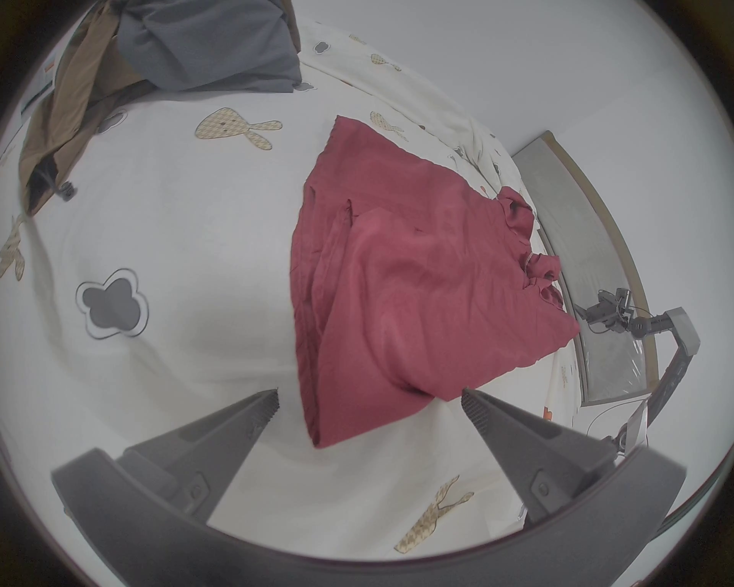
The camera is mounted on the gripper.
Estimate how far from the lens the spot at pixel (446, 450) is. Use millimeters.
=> 111 millimeters
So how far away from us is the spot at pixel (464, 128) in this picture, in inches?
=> 15.9 inches
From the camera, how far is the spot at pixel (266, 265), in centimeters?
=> 11.3 centimeters
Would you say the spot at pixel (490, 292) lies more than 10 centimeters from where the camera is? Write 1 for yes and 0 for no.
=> 1
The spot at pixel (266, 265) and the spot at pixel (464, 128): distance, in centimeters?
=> 61.2 centimeters
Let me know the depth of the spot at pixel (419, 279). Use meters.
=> 0.131 meters
